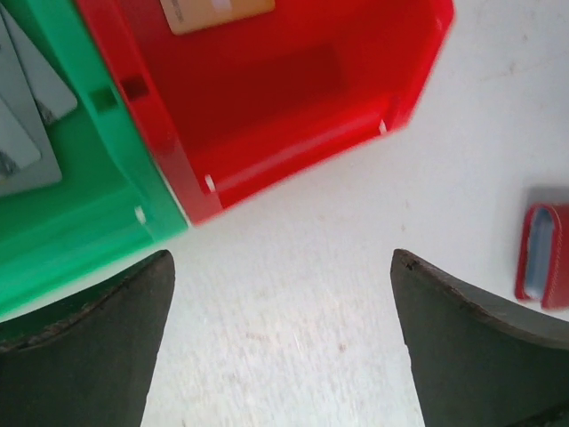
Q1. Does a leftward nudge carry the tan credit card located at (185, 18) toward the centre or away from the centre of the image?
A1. away from the centre

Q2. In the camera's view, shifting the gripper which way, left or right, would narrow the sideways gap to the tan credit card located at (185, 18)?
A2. left

